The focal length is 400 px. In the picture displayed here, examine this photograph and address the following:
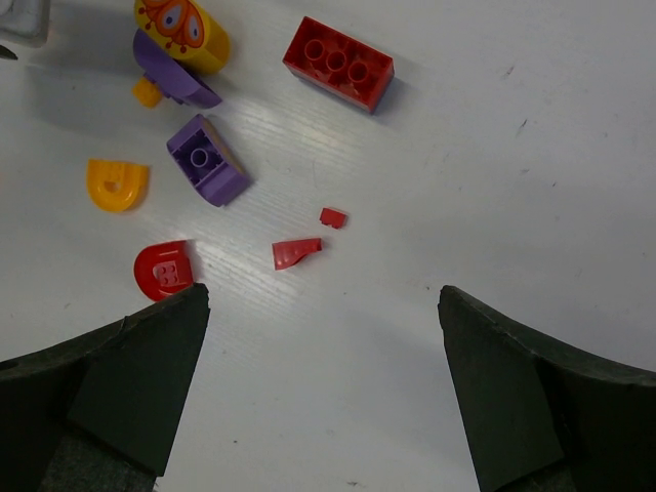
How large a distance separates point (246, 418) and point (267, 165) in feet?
0.636

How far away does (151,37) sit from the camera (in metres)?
0.273

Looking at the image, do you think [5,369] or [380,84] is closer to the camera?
[5,369]

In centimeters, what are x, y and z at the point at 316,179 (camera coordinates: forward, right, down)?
(28.8, -1.4, -4.6)

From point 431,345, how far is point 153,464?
0.207 metres

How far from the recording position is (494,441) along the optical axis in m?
0.097

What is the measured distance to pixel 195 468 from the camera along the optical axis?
321 mm

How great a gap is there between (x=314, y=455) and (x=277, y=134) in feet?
0.787

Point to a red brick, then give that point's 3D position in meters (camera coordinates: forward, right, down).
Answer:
(338,64), at (0.259, 0.002, -0.116)

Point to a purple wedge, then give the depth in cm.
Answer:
(207, 159), 28.0 cm

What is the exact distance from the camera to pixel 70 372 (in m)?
0.075

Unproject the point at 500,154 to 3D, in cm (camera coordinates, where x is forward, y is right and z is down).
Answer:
(26.3, 10.8, -5.9)

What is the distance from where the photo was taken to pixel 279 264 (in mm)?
284

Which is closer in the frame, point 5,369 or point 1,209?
point 5,369

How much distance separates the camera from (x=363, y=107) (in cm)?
25.9

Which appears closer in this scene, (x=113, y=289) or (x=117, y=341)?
(x=117, y=341)

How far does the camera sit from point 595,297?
25.7cm

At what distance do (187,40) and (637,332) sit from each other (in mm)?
350

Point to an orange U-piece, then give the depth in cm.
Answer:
(116, 185), 31.4 cm

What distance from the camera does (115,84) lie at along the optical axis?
31.5 cm
